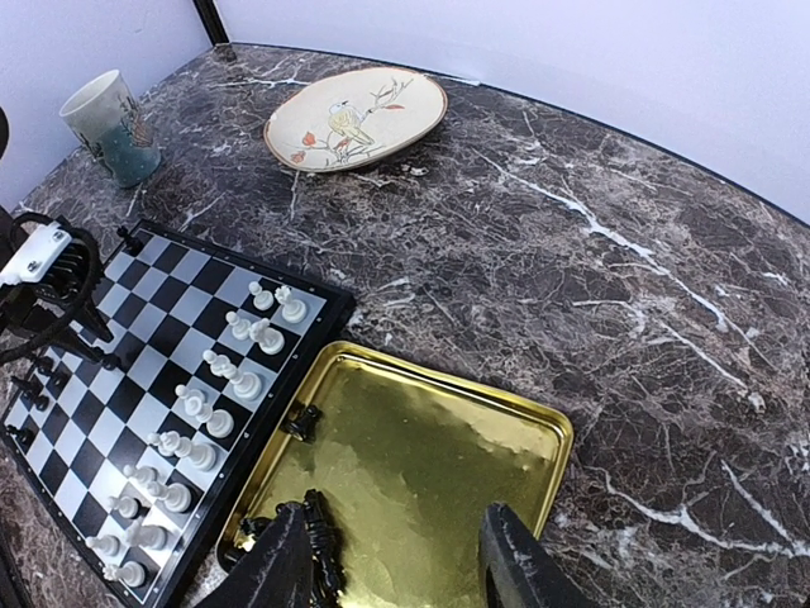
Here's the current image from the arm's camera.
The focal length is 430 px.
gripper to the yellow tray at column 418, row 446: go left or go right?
Right.
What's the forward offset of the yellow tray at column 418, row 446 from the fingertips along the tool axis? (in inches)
5.2 in.
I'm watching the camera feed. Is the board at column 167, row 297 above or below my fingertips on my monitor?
Above.
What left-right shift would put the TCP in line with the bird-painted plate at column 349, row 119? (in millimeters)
50 mm to the left.
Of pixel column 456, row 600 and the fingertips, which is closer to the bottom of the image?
Pixel column 456, row 600.
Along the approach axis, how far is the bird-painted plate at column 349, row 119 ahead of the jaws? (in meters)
0.429 m.
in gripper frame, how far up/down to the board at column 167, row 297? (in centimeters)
5.4 cm down.
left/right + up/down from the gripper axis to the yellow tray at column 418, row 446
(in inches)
0.6 in to the right, 4.0 in down.
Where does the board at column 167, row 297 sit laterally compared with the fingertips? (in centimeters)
19.7 cm to the left.
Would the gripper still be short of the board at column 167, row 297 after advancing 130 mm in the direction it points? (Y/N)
Y.
